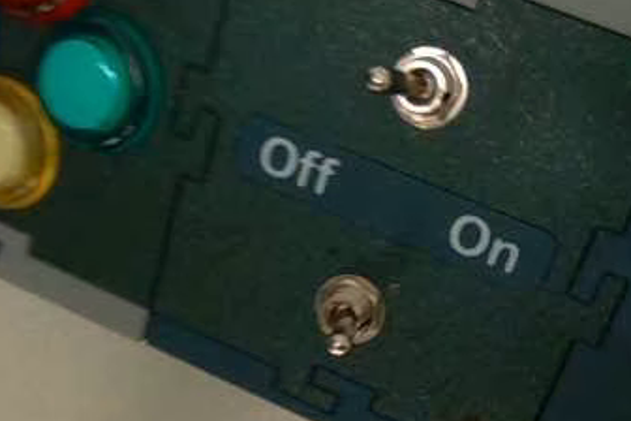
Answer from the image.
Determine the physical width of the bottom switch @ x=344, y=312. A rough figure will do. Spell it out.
two centimetres
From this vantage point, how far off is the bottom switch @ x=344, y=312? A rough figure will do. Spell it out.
nineteen centimetres
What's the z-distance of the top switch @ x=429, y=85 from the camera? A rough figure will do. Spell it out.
seventeen centimetres
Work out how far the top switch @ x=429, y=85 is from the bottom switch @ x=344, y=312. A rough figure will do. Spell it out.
six centimetres
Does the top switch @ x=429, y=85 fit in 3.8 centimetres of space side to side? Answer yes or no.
yes
